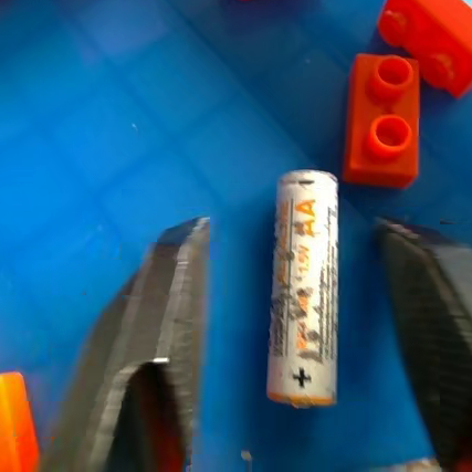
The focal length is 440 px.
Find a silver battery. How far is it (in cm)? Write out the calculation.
Pixel: (305, 285)
Opposite edges: (301, 407), (307, 170)
Apparent span = √((307 - 301)² + (407 - 170)²) = 237 px
Physical span ≈ 5.1 cm
Depth = focal length × physical span / apparent span = 440 × 5.1 / 237 = 9.5 cm
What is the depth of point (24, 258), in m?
0.115
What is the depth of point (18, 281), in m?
0.113
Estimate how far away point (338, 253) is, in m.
0.109
